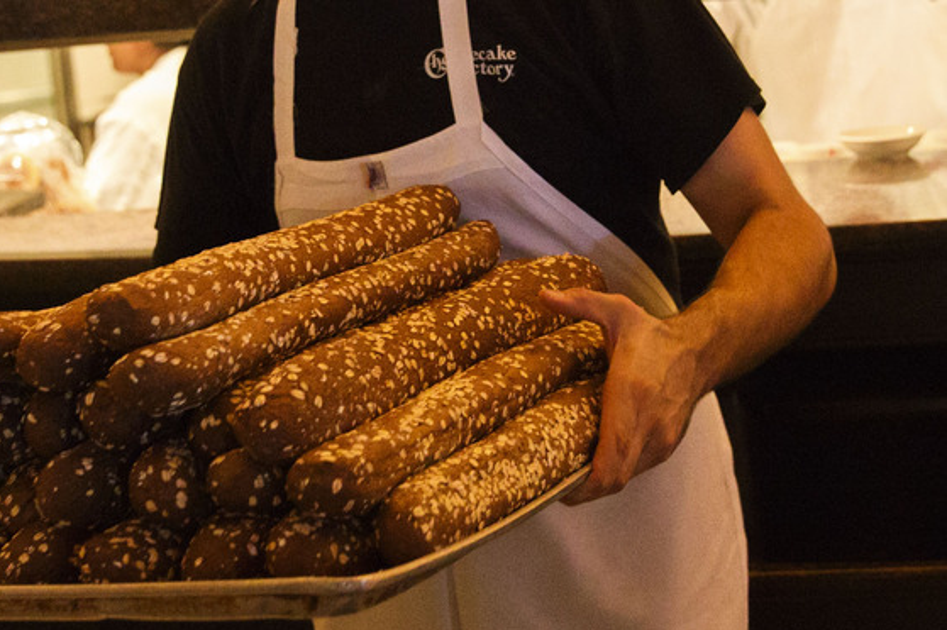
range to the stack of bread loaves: 5.0 feet.
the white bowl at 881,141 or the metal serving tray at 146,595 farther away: The white bowl.
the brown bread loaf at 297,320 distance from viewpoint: 5.3 feet.
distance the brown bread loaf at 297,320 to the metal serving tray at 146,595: 0.9 feet.
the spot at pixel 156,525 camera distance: 5.2 feet.
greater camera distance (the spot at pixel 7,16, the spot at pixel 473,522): The spot at pixel 7,16.
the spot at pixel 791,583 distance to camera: 8.4 feet.
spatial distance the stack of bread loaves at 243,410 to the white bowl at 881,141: 5.6 feet.
